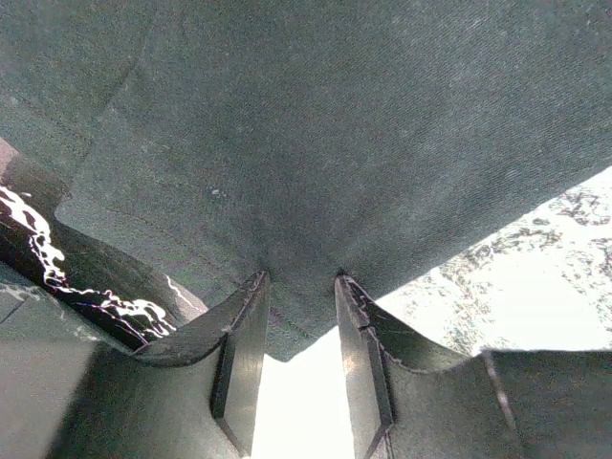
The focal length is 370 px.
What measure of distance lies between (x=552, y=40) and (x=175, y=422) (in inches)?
4.68

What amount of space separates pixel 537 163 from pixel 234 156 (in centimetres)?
9.5

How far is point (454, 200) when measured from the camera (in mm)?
119

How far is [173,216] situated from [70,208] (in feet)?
0.167

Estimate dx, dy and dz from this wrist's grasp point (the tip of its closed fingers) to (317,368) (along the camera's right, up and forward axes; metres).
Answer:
(0.007, -0.051, 0.045)

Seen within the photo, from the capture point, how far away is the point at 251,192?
5.30 inches

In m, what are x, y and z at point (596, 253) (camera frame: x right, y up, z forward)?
(0.093, -0.007, 0.119)

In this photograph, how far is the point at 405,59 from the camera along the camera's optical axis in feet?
0.334

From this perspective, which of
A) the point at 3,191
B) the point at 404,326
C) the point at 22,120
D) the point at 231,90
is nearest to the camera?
the point at 404,326

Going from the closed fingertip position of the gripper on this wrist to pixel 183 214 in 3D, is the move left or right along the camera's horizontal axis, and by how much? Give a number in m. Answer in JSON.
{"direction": "left", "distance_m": 0.047}

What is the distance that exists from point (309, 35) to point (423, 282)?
0.095 meters

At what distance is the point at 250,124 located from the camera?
0.121 metres

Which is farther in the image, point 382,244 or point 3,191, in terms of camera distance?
point 3,191

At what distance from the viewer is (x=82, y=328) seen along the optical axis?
19.7 cm

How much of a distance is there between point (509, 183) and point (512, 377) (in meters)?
0.095

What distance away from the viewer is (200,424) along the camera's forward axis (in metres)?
0.064

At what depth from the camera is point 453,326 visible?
0.153 metres

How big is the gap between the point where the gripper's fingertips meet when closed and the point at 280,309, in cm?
2.4

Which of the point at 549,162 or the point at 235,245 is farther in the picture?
the point at 235,245

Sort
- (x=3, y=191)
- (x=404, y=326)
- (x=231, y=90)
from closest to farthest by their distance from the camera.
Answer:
(x=404, y=326) → (x=231, y=90) → (x=3, y=191)

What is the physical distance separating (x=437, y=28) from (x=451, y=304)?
98 millimetres

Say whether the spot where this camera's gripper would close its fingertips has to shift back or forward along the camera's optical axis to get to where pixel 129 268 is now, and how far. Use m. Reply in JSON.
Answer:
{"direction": "forward", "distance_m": 0.028}

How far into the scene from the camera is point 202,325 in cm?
9.0

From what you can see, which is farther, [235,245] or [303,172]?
[235,245]

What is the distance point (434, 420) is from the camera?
49 mm

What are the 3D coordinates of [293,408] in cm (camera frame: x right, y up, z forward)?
(-0.9, -10.7, 22.7)

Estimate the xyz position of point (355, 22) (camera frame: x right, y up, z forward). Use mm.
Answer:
(13, 56, 99)
